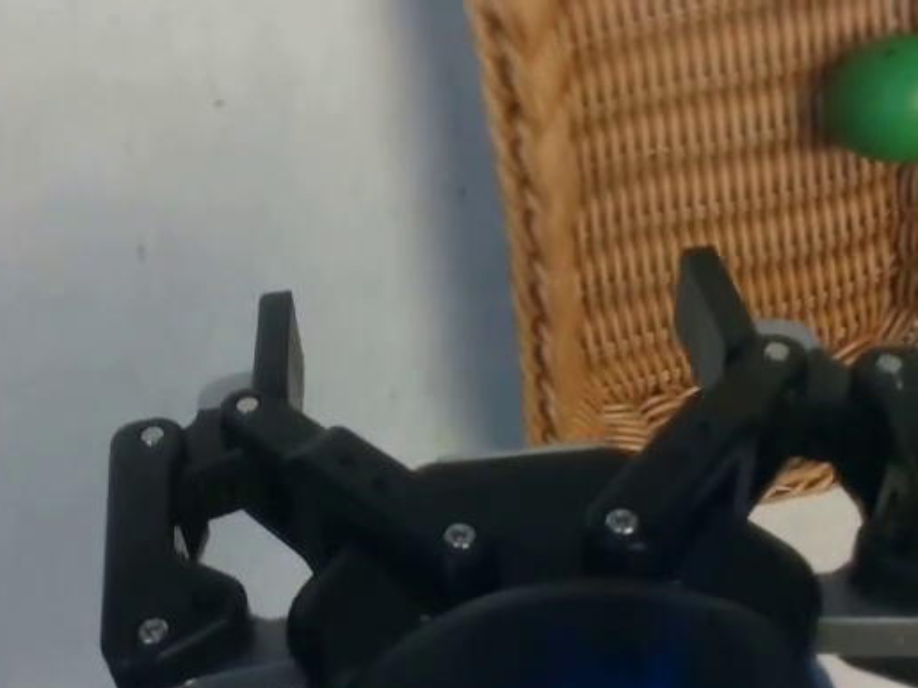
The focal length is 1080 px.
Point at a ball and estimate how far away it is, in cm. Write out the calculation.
Position in the image: (874, 98)
Edges: (864, 43), (864, 155)
Span in the image = 155 - 43 = 112 px
Actual span ≈ 3.7 cm
Distance = focal length * actual span / span in the image = 1080 * 3.7 / 112 = 35.7 cm
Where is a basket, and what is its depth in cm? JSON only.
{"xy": [616, 214], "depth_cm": 41.4}
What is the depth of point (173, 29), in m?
0.376
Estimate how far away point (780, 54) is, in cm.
38.5
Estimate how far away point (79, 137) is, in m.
0.394
